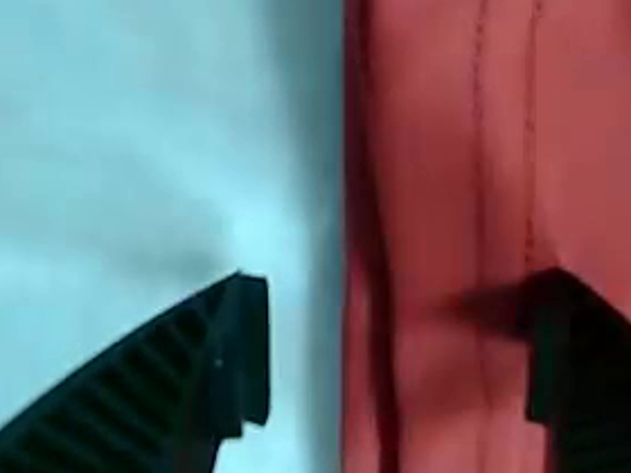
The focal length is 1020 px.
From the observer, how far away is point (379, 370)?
15.1 cm

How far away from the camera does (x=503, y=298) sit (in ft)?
0.456

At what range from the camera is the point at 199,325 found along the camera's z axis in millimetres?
119

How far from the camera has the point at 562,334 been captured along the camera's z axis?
116 mm

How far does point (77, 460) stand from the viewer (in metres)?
0.098
